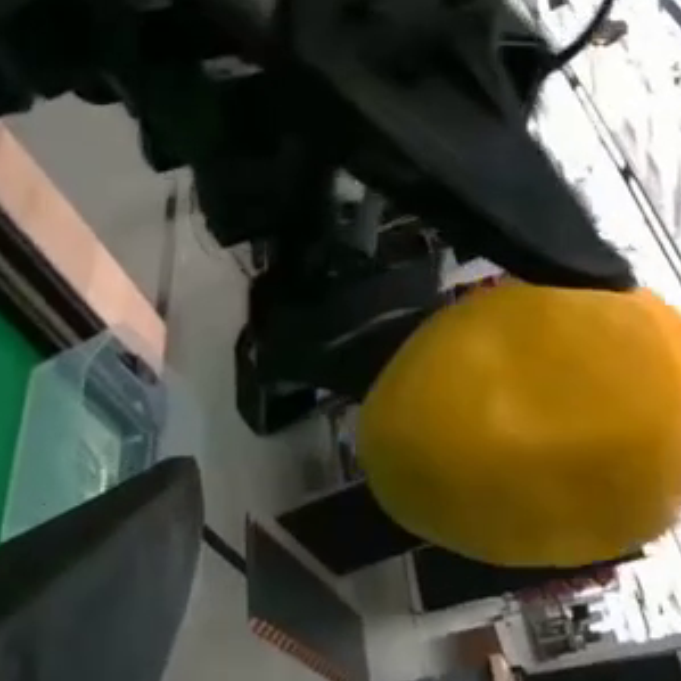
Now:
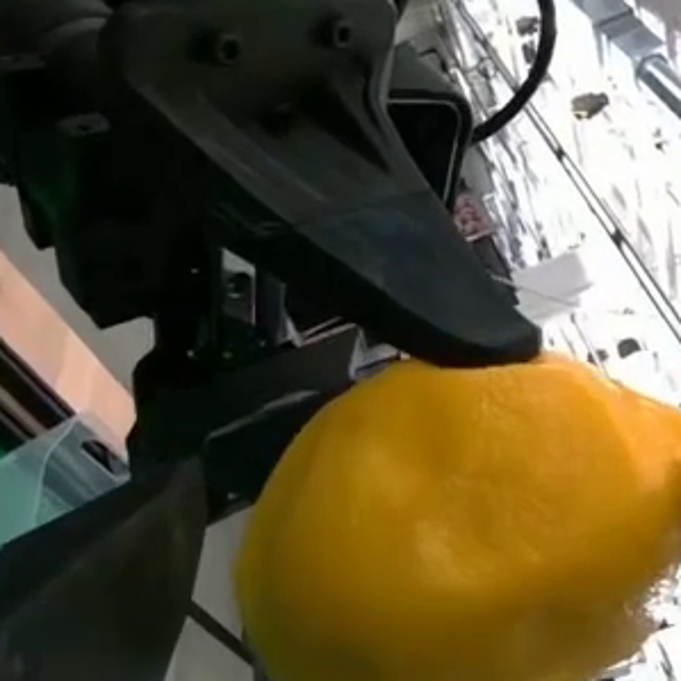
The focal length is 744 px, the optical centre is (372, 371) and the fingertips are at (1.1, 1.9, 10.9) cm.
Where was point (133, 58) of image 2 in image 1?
[301, 30]
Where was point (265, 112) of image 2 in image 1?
[398, 66]
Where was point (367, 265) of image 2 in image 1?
[492, 205]
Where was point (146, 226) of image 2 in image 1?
[274, 160]
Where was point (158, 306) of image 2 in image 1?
[277, 230]
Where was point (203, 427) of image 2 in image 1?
[317, 339]
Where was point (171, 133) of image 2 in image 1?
[334, 95]
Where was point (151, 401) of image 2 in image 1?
[268, 316]
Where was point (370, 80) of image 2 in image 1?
[487, 40]
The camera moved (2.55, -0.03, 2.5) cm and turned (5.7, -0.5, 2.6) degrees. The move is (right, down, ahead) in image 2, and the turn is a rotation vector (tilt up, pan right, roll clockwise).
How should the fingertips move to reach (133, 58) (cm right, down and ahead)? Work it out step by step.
Match in image 1: (301, 30)
Lens distortion: small
Corrected for the turn = (301, 30) rotated by (-5.7, 0.5, -2.6) degrees = (297, 119)
Parallax in x = 297 - 133 = 164 px
Pixels from centre = 297 - 372 = -75 px
Depth = (focal length * move right - pixels from centre * move ahead) / parallax = (744 * 2.55 - (-75) * 2.5) / 164 = (1897.2 - (-187.5)) / 164 = 2084.7 / 164 = 12.7 cm
Right of the camera = (x - centre x) * depth / focal length = (133 - 372) * 12.7 / 744 = -4.1 cm
Down from the camera = (y - centre y) * depth / focal length = (58 - 371) * 12.7 / 744 = -5.3 cm
Offset = (right, down, depth) - fingertips = (-4.1, -5.3, 12.7) - (1.1, 1.9, 10.9) = (-5.2, -7.2, 1.8) cm
Between the fingers? no
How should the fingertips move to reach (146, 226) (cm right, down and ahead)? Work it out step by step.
Match in image 1: (274, 160)
Lens distortion: small
Corrected for the turn = (274, 160) rotated by (-5.7, 0.5, -2.6) degrees = (275, 243)
Parallax in x = 275 - 146 = 129 px
Pixels from centre = 275 - 372 = -97 px
Depth = (focal length * move right - pixels from centre * move ahead) / parallax = (744 * 2.55 - (-97) * 2.5) / 129 = (1897.2 - (-242.5)) / 129 = 2139.7 / 129 = 16.6 cm
Right of the camera = (x - centre x) * depth / focal length = (146 - 372) * 16.6 / 744 = -5.0 cm
Down from the camera = (y - centre y) * depth / focal length = (226 - 371) * 16.6 / 744 = -3.2 cm
Offset = (right, down, depth) - fingertips = (-5.0, -3.2, 16.6) - (1.1, 1.9, 10.9) = (-6.1, -5.1, 5.7) cm
Between the fingers? no
